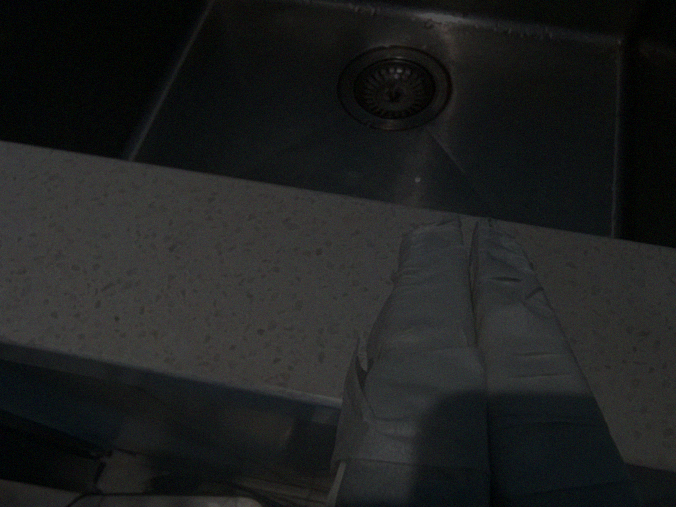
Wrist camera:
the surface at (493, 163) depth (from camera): 0.517 m.
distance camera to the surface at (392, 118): 0.556 m.
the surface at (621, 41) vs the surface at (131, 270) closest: The surface at (131, 270).
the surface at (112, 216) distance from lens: 0.277 m.
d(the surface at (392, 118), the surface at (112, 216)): 0.340 m.
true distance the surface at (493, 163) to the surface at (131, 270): 0.358 m.
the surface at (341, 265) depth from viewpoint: 0.250 m.
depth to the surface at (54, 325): 0.255 m.
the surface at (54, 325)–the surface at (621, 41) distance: 0.566 m.
